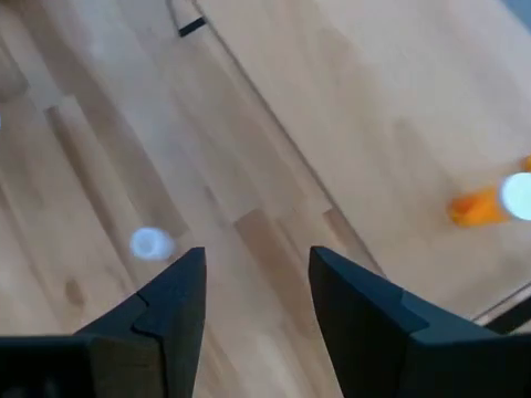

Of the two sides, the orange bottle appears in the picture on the right.
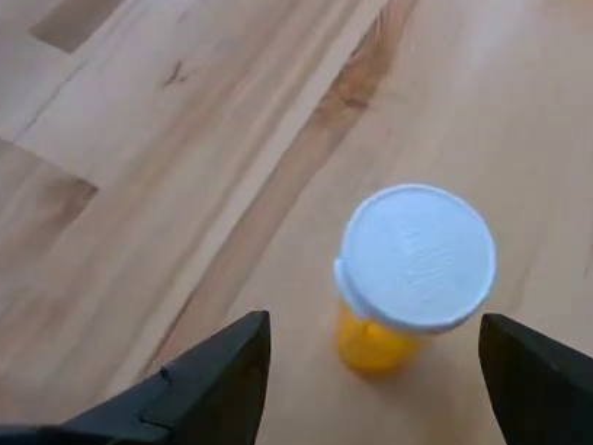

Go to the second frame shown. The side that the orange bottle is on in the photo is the right.
